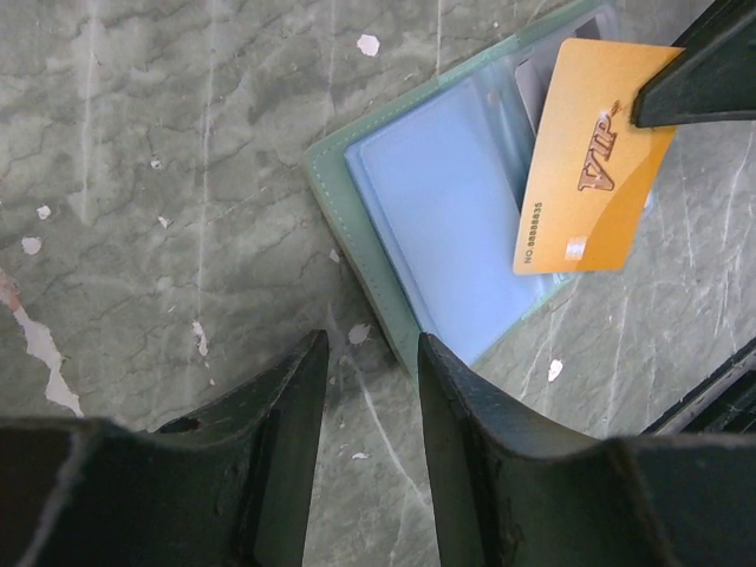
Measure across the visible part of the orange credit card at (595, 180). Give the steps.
Physical size ≈ 8.4 cm
Edges: (577, 271), (624, 42)
Apparent size = √((624 − 577)² + (271 − 42)²) = 234 px
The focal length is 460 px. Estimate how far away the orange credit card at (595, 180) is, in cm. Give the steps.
Distance from the camera = focal length × physical size ÷ apparent size = 460 × 8.4 ÷ 234 = 16.5 cm
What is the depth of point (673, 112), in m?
0.155
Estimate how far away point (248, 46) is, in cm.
13.0
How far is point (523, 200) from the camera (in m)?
0.178
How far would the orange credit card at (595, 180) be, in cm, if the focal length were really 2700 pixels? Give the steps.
Distance from the camera = focal length × physical size ÷ apparent size = 2700 × 8.4 ÷ 234 = 96.9 cm
